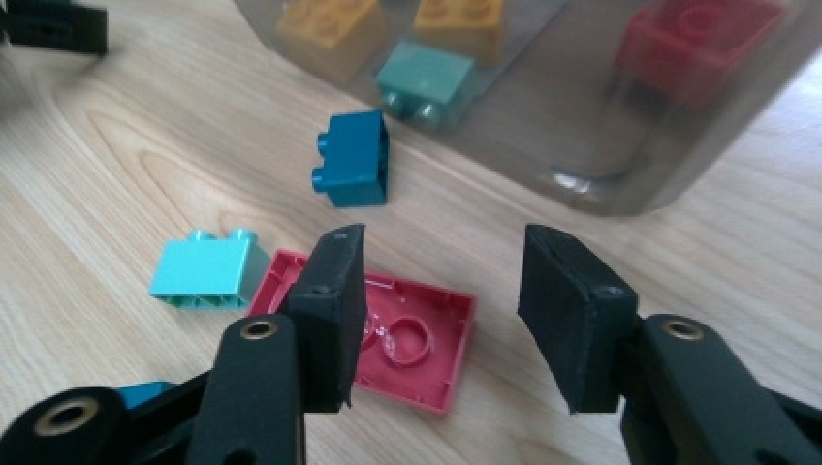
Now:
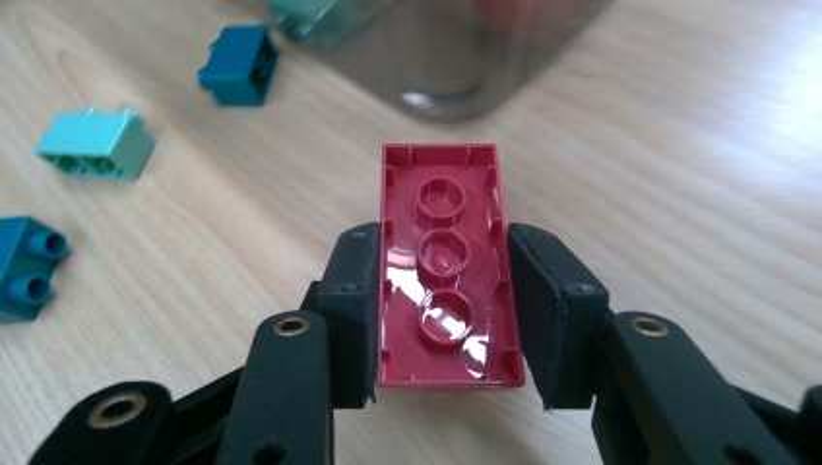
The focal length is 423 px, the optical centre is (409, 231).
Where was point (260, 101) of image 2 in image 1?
[384, 199]
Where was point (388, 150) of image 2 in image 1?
hidden
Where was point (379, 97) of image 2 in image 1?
[524, 183]
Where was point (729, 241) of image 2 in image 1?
out of view
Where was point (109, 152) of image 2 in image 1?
[236, 290]
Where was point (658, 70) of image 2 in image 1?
out of view
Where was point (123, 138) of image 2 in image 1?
[245, 267]
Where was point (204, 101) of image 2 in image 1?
[316, 202]
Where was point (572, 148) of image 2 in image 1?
[788, 233]
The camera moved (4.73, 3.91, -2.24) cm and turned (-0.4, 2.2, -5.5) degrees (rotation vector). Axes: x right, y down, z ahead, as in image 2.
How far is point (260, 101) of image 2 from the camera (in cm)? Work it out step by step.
In image 1: (384, 199)
Lens distortion: small
Without the rotation = (384, 199) rotated by (0.4, -2.2, 5.5) degrees = (371, 193)
Disparity in x = 371 - 260 = 111 px
Pixels from centre = 371 - 409 = -38 px
Depth = (focal length * move right - pixels from centre * move ahead) / disparity = (423 * 4.73 - (-38) * (-2.24)) / 111 = (2000.79 - 85.12) / 111 = 1915.67 / 111 = 17.3 cm
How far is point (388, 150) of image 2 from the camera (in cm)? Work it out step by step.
In image 1: hidden, so can't triangulate
Depth by eye ~ 11.3 cm
